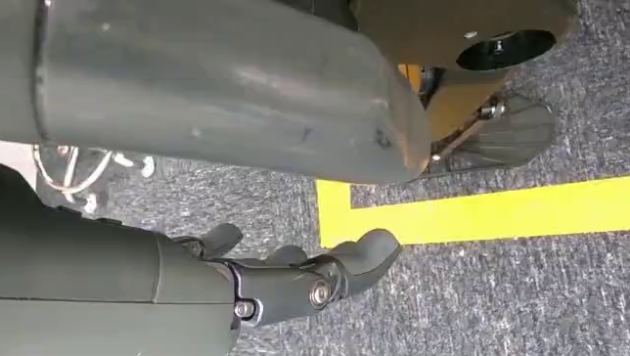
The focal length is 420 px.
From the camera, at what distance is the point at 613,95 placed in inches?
22.64

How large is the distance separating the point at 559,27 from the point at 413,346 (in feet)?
1.83

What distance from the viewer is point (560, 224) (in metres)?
0.58

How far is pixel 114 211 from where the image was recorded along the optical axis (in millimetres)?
1080

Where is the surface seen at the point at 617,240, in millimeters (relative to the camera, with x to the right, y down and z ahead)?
(374, 77, 549)

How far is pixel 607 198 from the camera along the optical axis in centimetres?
56.1

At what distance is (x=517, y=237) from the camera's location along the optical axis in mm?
606

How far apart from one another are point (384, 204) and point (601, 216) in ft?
0.95

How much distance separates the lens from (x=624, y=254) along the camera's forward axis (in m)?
0.54

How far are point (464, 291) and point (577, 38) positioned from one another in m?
0.39

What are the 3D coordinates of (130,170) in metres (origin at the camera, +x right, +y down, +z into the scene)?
(-0.480, -0.019, 1.068)

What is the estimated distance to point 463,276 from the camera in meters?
0.64

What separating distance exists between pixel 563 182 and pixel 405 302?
11.15 inches

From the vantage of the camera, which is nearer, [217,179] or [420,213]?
[420,213]

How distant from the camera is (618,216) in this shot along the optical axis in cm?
55.2

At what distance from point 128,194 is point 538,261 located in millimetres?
918

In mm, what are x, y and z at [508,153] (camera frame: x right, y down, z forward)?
(272, -36, 618)

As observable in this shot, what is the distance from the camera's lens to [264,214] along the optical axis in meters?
0.85

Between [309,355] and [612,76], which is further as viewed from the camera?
[309,355]

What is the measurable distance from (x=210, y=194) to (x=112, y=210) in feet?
1.15

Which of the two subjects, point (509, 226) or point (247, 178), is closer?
point (509, 226)
